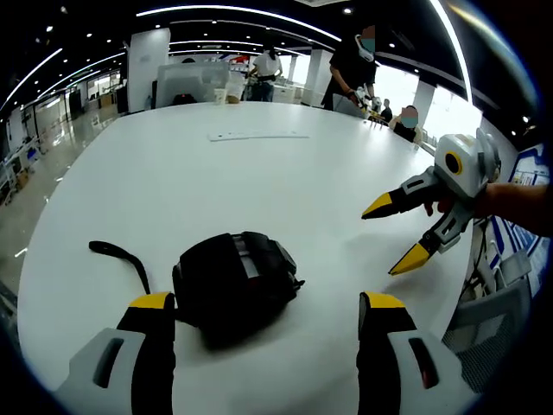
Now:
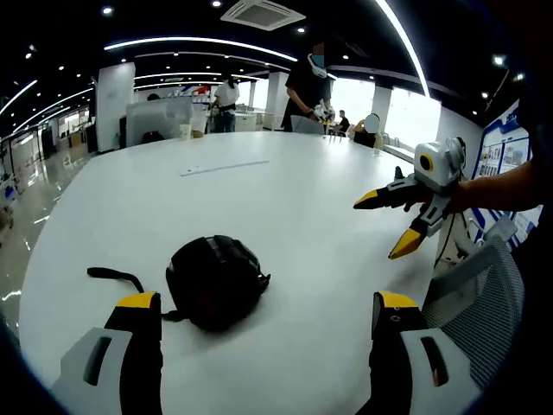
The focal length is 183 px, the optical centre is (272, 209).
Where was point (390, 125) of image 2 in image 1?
[430, 123]
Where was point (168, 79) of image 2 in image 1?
[206, 46]
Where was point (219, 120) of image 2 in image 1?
[256, 90]
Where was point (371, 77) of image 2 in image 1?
[416, 70]
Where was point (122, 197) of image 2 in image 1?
[141, 160]
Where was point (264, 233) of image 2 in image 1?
[299, 222]
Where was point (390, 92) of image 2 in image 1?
[433, 90]
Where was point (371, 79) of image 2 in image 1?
[415, 72]
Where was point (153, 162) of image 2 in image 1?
[181, 125]
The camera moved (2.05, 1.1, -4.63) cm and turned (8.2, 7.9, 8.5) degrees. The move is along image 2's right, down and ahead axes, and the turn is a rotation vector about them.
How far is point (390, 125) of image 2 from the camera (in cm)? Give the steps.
In image 1: (430, 123)
Lens distortion: too large to triangulate
Depth by eye ≈ 385.1 cm
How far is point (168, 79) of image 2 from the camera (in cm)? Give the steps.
In image 1: (206, 46)
Lens distortion: too large to triangulate
Depth by eye ≈ 436.3 cm
